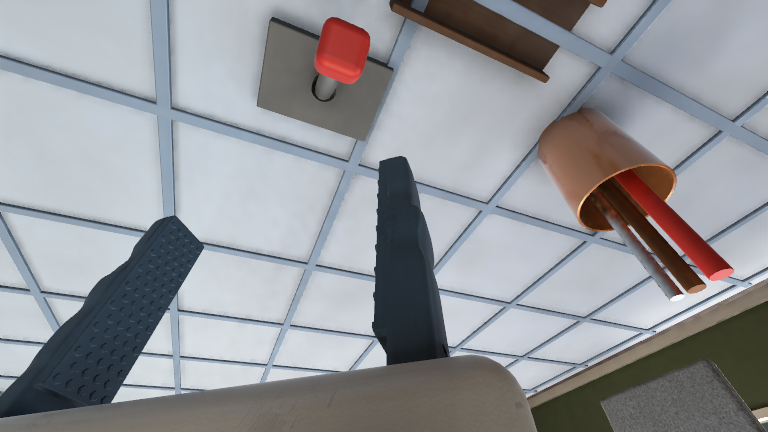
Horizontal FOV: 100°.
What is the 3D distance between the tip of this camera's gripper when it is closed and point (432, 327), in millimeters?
78

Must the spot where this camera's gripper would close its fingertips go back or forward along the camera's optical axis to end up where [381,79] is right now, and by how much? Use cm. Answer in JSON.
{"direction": "forward", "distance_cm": 24.2}

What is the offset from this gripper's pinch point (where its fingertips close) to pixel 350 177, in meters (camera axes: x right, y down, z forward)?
(-0.051, -0.043, 0.349)

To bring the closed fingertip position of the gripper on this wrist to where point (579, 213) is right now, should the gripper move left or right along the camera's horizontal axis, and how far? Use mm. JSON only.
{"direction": "right", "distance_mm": 230}

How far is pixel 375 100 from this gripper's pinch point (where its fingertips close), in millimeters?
289

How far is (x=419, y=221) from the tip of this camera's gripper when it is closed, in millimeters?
45

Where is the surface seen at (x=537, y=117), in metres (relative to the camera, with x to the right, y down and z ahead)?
(0.208, -0.133, 0.440)

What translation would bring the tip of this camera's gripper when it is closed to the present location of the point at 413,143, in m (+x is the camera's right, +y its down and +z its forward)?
(0.041, -0.088, 0.321)

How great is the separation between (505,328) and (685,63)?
2.237 ft

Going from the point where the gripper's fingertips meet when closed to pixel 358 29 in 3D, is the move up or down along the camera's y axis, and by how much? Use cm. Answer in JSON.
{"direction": "up", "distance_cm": 11.1}

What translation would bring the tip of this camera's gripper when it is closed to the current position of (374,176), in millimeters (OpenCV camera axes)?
(-15, -45, 350)

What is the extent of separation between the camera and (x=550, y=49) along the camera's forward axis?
0.38 metres

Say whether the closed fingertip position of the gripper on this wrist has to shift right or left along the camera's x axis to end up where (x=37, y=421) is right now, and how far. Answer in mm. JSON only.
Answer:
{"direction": "left", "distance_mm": 73}

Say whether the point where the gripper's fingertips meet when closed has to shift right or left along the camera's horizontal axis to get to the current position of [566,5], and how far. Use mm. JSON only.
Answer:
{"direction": "right", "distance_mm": 194}

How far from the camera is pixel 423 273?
3.13 inches

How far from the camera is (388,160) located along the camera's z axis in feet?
0.41

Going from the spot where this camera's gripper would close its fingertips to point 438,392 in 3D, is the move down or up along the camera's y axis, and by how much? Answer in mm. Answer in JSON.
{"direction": "down", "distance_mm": 40}

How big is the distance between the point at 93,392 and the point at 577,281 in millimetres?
825

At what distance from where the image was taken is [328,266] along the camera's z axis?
64.1 cm

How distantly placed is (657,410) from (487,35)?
5.732ft
